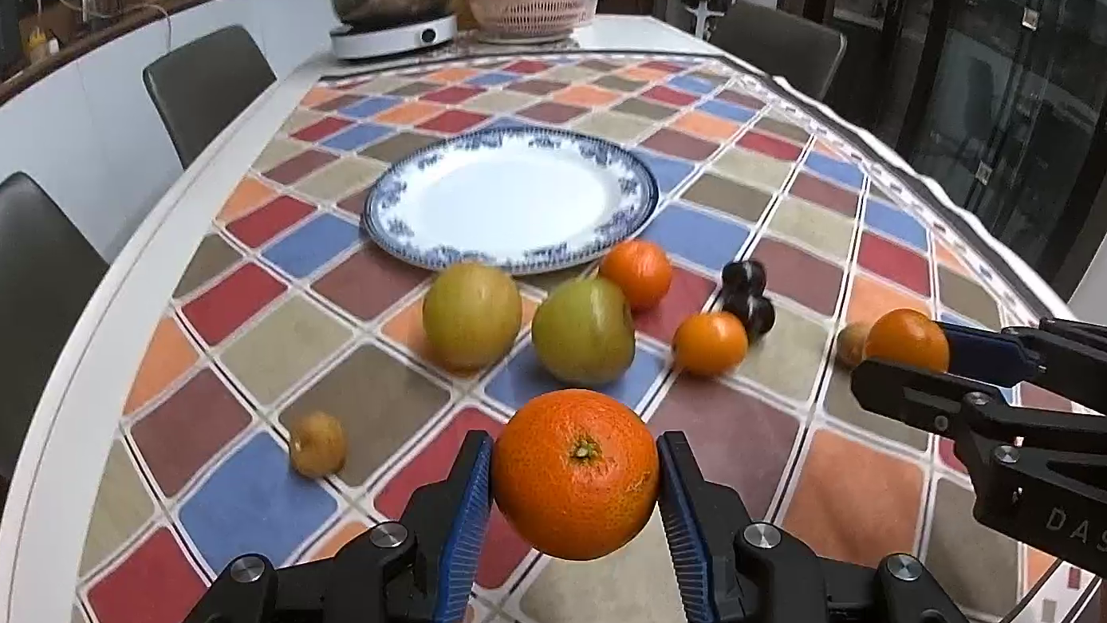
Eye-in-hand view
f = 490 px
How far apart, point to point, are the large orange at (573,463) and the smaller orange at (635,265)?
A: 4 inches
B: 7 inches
B
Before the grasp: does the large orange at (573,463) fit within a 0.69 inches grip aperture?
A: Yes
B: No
B
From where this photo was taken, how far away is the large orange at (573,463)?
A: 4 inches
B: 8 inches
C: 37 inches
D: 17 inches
A
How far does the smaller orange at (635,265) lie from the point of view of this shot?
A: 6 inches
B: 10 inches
B
